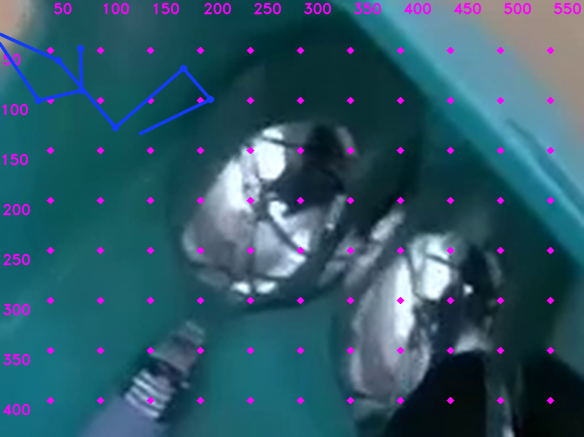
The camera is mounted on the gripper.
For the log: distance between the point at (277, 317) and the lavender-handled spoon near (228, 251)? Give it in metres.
0.017

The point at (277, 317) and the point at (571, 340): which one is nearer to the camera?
point at (571, 340)

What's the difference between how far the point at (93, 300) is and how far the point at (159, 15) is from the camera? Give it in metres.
0.034

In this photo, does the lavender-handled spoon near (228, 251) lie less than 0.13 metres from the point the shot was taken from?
no

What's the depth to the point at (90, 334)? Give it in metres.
0.187

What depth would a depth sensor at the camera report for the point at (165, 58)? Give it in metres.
0.158

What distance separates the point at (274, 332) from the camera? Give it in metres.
0.173

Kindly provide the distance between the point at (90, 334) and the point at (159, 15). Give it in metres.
0.068

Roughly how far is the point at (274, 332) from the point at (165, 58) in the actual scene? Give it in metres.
0.052

